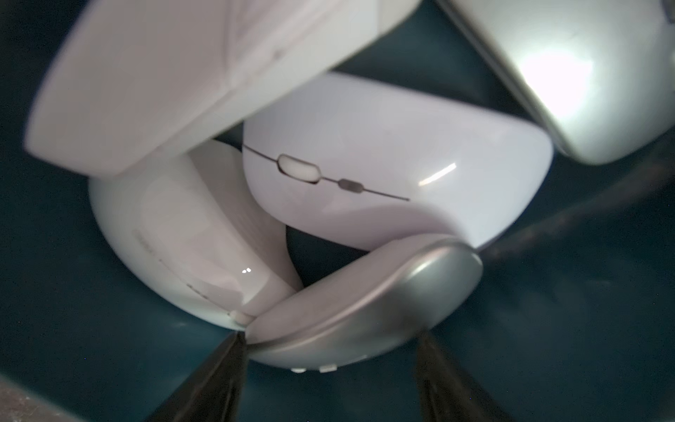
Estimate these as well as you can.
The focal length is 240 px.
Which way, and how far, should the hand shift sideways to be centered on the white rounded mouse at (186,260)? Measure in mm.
52mm left

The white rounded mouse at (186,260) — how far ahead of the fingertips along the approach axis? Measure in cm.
0.6cm

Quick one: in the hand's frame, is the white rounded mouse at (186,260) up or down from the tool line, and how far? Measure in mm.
34mm up

